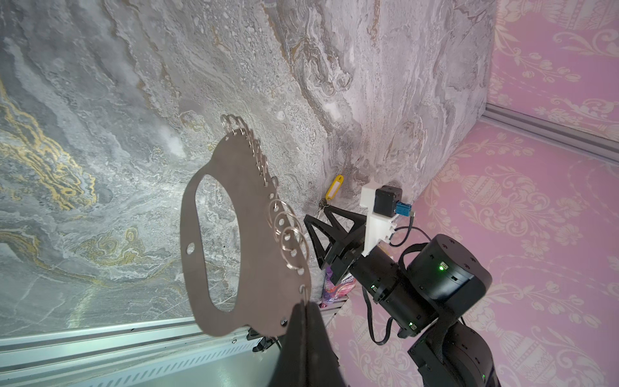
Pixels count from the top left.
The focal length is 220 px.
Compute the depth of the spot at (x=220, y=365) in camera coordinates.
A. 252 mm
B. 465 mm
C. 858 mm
B.
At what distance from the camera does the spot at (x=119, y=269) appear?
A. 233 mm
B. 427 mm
A.
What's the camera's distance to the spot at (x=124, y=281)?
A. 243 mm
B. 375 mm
A.
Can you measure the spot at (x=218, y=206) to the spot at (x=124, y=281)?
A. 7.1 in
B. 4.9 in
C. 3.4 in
B.
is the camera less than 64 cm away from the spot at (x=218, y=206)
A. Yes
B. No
A.
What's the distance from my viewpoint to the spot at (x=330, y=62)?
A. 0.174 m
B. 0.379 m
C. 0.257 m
C.
